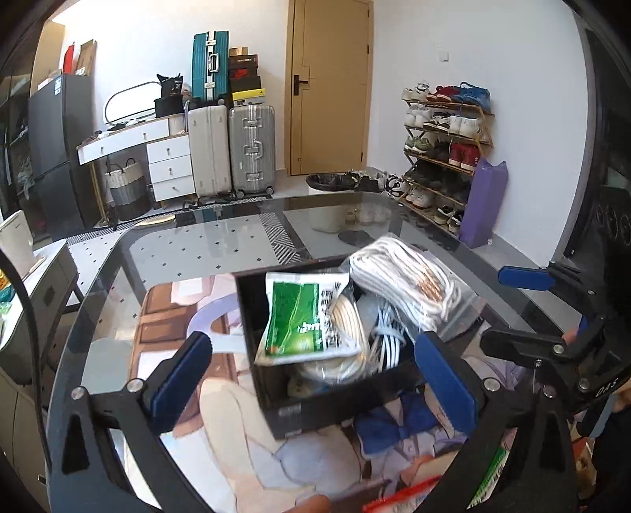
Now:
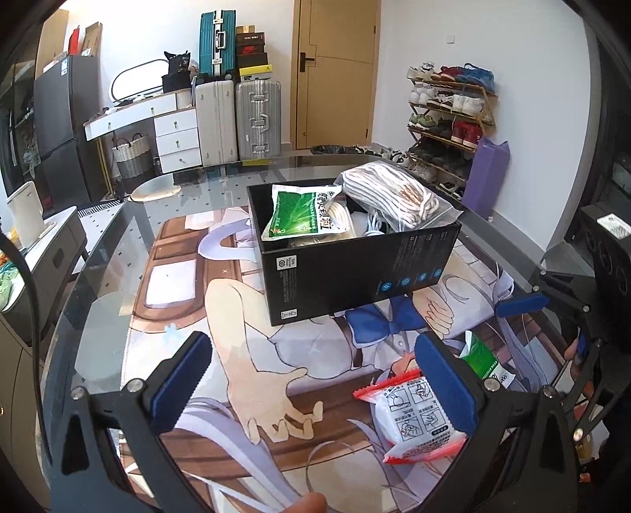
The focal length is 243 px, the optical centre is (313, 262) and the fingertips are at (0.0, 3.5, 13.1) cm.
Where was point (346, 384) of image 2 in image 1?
[355, 498]
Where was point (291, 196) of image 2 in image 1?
[289, 290]
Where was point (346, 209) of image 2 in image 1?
[353, 304]
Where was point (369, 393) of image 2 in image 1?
[378, 508]
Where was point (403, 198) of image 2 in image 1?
[422, 293]
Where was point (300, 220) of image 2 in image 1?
[301, 331]
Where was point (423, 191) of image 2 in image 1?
[445, 281]
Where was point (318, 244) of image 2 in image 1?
[326, 389]
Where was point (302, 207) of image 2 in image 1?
[303, 308]
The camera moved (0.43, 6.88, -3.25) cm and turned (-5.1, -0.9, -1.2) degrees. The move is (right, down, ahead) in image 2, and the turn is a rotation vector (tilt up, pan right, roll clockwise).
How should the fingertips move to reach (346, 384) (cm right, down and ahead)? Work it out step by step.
Same point in image 1: (355, 498)
Lens distortion: too large to triangulate
Estimated depth: about 15.3 cm
Right of the camera: about 2.3 cm
Down from the camera: about 8.5 cm
Offset = (right, down, depth) - fingertips = (2.3, 8.5, 15.3) - (0.0, 3.5, 13.1) = (2.3, 5.0, 2.2) cm
Is that point where the fingertips would close? no
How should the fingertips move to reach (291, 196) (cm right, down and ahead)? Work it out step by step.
Same point in image 1: (289, 290)
Lens distortion: small
Corrected for the turn = (289, 290) rotated by (5.1, 0.9, 1.2) degrees = (293, 268)
Shift in y = 268 - 196 = 72 px
Pixels from centre = 268 - 262 = 6 px
Depth = (focal length * move down - pixels from centre * move ahead) / shift = (243 * 6.88 - 6 * (-3.25)) / 72 = (1671.84 - (-19.5)) / 72 = 1691.34 / 72 = 23.5 cm
Right of the camera: about -2.2 cm
Down from the camera: about -6.6 cm
Offset = (right, down, depth) - fingertips = (-2.2, -6.6, 23.5) - (0.0, 3.5, 13.1) = (-2.2, -10.1, 10.4) cm
Is that point where the fingertips would close? no
